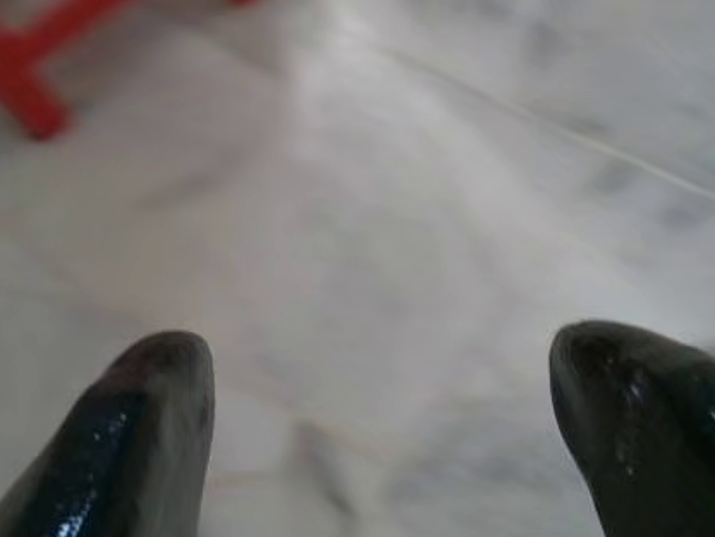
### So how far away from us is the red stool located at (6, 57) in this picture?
Roughly 71.1cm

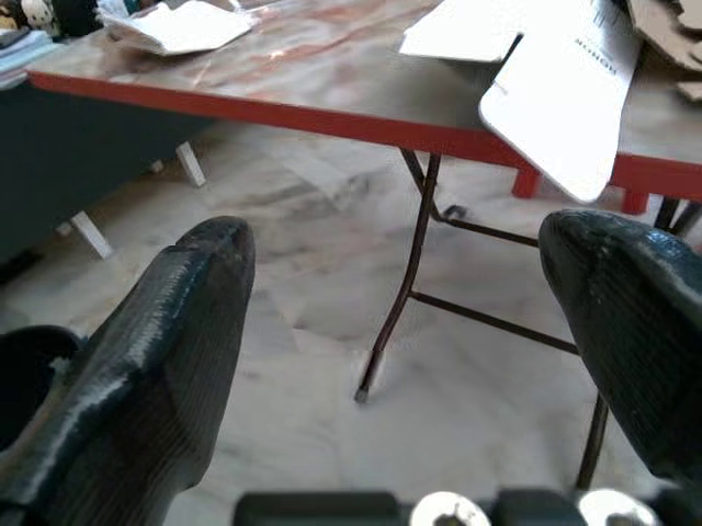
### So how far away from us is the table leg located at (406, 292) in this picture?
Roughly 88.4cm

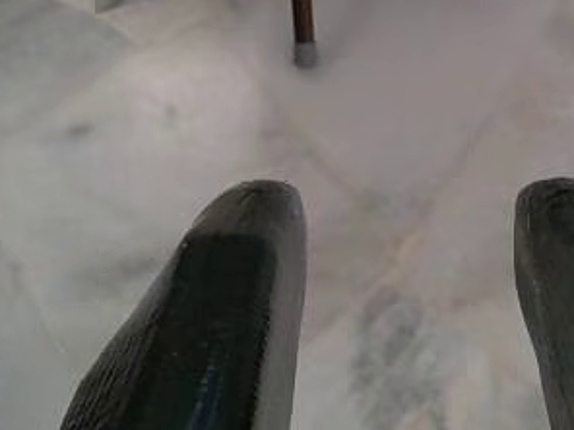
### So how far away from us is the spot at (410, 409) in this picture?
Roughly 71.1cm

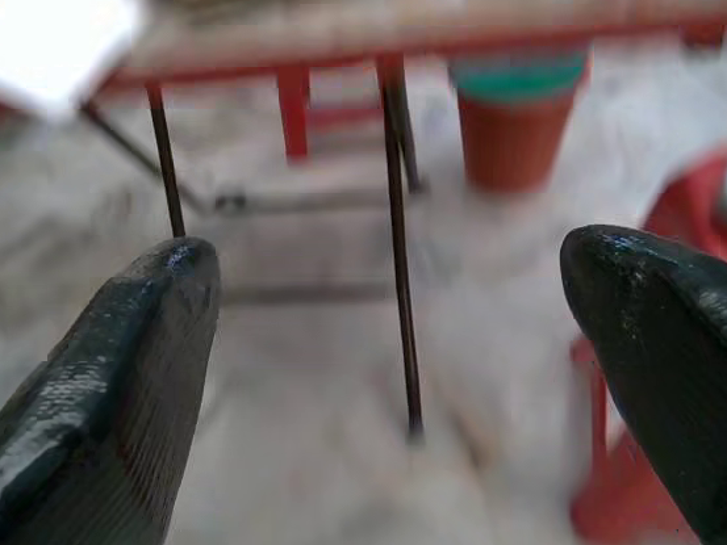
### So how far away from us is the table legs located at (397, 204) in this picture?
Roughly 75.0cm

